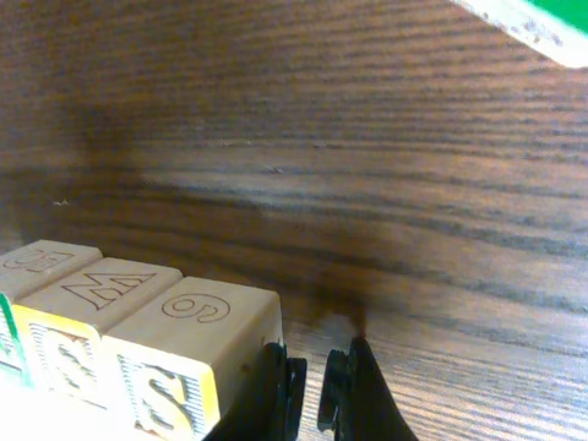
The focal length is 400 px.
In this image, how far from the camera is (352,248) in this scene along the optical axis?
9.0 cm

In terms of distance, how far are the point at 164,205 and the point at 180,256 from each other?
0.050ft

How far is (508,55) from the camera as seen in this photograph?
0.067 meters

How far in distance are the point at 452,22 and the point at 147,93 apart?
71mm

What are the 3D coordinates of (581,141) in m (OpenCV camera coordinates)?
(0.049, -0.013, 0.067)

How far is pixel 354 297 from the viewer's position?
3.69 inches

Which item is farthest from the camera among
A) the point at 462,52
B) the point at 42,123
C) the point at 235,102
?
the point at 42,123

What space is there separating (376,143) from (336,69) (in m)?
0.017

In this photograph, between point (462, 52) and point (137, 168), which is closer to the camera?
point (462, 52)

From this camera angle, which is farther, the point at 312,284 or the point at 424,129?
the point at 312,284

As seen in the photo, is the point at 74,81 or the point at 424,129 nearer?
the point at 424,129

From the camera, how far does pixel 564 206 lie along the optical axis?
0.234ft

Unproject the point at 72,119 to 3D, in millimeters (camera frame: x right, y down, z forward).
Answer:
(-63, -29, 111)

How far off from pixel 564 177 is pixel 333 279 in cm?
5.0

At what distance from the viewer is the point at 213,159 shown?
97 mm

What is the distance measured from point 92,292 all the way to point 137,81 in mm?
55

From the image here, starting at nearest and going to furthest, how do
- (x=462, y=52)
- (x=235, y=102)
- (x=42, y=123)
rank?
(x=462, y=52) < (x=235, y=102) < (x=42, y=123)

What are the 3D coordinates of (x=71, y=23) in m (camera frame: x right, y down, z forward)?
(-0.057, -0.051, 0.101)

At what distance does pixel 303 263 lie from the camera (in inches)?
3.80

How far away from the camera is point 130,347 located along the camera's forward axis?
3.35 inches

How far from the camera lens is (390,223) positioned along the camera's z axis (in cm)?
8.5

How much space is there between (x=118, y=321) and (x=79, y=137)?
55mm

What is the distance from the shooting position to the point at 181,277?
0.369ft
